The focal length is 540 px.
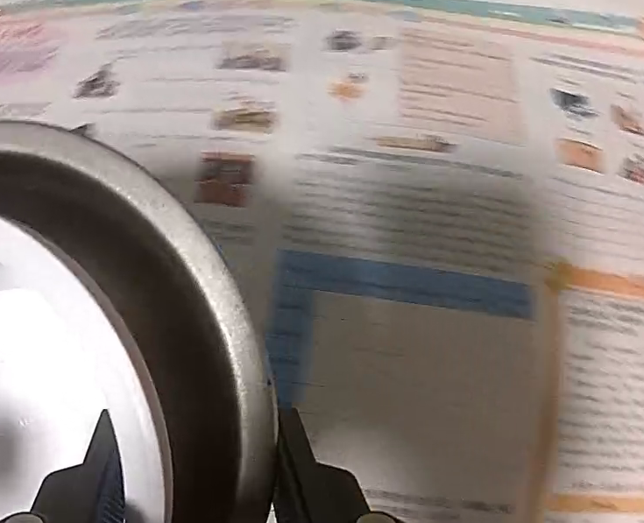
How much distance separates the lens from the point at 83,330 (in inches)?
3.53

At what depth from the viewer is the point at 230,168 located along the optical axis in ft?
0.764

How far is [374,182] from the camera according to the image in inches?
9.10

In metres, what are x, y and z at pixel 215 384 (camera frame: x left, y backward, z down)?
(0.021, -0.106, 0.025)

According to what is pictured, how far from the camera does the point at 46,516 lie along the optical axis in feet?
0.233

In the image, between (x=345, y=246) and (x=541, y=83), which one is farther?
(x=541, y=83)

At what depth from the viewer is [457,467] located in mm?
186

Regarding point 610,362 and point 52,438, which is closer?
point 52,438

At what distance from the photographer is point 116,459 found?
0.303ft

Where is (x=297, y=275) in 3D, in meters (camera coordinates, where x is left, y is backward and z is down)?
(0.010, -0.214, 0.006)

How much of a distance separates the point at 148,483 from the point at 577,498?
172 millimetres

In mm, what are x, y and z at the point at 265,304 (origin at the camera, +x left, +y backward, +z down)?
(22, -209, 17)

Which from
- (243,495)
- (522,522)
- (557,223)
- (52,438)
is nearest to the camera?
(243,495)

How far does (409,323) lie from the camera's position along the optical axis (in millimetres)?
207

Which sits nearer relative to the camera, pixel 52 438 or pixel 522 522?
pixel 52 438

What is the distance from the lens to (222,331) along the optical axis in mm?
108

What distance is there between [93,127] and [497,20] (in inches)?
8.88

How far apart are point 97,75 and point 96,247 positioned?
0.194m

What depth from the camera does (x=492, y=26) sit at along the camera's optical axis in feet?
0.880

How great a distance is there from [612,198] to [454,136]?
3.31 inches

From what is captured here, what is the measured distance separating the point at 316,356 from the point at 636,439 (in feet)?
0.465

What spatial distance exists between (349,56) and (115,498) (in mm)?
233

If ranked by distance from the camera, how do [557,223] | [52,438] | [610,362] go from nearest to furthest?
[52,438], [610,362], [557,223]
